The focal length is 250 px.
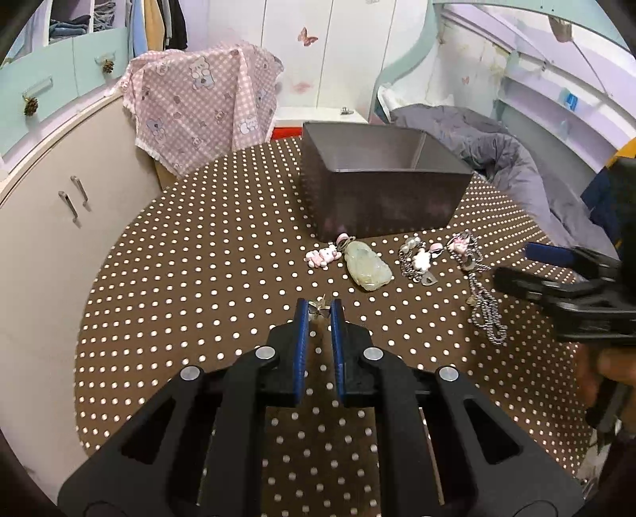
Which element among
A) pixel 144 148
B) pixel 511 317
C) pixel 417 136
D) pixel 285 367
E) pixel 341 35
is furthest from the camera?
pixel 341 35

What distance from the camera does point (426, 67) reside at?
1251mm

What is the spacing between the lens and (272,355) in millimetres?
73

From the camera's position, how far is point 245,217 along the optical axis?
21.1cm

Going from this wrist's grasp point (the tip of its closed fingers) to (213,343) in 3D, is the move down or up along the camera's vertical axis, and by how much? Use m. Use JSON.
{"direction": "down", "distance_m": 0.025}

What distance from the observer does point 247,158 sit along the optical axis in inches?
11.10

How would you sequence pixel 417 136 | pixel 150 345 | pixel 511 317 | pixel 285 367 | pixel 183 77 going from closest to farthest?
1. pixel 285 367
2. pixel 150 345
3. pixel 511 317
4. pixel 417 136
5. pixel 183 77

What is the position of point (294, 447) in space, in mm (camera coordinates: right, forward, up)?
(-13, 98, -107)

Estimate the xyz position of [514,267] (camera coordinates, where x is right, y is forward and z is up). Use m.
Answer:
(0.211, 0.203, -0.023)

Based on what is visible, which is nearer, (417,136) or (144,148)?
(417,136)

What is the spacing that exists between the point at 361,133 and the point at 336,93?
1470 mm

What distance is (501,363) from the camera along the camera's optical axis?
0.438 ft

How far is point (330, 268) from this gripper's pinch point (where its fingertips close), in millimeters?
57

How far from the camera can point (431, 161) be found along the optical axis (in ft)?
0.780

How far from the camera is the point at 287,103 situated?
4.603 ft

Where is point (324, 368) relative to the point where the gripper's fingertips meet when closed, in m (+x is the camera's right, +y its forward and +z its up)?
(0.003, 0.002, -0.037)

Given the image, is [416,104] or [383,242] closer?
[383,242]

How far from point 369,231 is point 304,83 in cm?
151.9

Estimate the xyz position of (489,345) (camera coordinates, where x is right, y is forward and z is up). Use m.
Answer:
(0.132, 0.145, -0.076)

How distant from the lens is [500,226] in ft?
0.815

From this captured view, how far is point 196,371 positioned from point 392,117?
150.0 centimetres

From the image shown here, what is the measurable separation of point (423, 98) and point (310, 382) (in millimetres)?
1894

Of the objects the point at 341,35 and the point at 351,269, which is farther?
the point at 341,35

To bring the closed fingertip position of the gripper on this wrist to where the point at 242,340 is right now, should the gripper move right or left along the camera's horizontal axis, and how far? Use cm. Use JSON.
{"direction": "left", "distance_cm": 4.7}

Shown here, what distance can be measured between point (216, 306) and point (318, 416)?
9.6 cm

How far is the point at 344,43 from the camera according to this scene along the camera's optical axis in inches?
44.63

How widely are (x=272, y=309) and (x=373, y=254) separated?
86 millimetres
